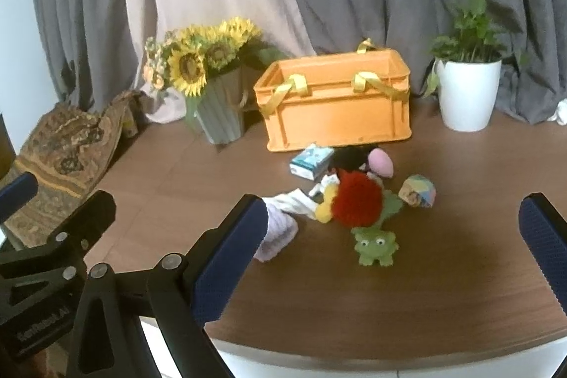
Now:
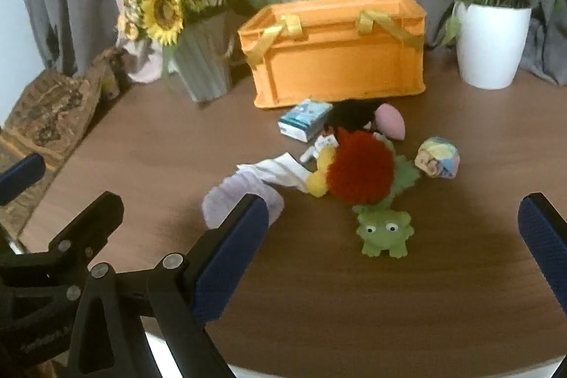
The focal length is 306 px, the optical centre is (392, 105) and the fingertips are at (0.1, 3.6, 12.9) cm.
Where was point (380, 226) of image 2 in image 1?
[371, 240]
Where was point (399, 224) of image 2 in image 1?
[386, 240]
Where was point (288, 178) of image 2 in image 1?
[300, 208]
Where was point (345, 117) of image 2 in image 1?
[345, 159]
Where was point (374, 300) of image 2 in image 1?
[368, 297]
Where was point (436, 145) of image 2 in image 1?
[416, 181]
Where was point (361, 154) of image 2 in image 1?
[357, 189]
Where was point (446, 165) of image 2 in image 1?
[424, 196]
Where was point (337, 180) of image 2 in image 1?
[339, 209]
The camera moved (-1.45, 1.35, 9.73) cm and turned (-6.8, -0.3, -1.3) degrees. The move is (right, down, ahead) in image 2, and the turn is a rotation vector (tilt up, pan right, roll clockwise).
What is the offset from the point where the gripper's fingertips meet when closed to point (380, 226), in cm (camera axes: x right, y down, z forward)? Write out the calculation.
Same point in image 1: (371, 240)
Lens distortion: too large to triangulate
Depth ≈ 25.1 cm
Right of the camera ≈ -1.0 cm
Down from the camera ≈ 10.5 cm
From the fingertips = (right, down, depth) − fingertips = (-1.0, 10.5, 25.1) − (0.1, 3.6, 12.9) = (-1.1, 6.9, 12.2) cm
Between the fingers? no
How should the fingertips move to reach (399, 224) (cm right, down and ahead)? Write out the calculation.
Same point in image 1: (386, 240)
Lens distortion: too large to triangulate
Depth ≈ 25.9 cm
Right of the camera ≈ 0.6 cm
Down from the camera ≈ 10.7 cm
From the fingertips = (right, down, depth) − fingertips = (0.6, 10.7, 25.9) − (0.1, 3.6, 12.9) = (0.5, 7.1, 13.0) cm
Between the fingers? no
